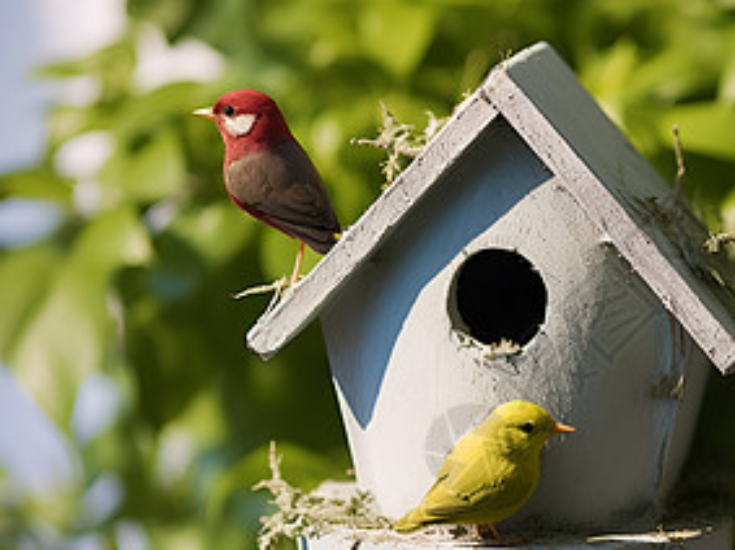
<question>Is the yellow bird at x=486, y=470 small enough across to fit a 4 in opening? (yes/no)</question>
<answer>Yes.</answer>
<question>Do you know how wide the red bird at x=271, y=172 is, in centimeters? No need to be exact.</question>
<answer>4</answer>
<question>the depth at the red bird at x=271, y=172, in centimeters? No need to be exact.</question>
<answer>85</answer>
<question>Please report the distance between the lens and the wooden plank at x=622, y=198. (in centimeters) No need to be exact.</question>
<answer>88</answer>
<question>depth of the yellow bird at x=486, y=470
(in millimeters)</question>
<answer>850</answer>
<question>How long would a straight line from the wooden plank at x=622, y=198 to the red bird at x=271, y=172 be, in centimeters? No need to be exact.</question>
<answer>17</answer>
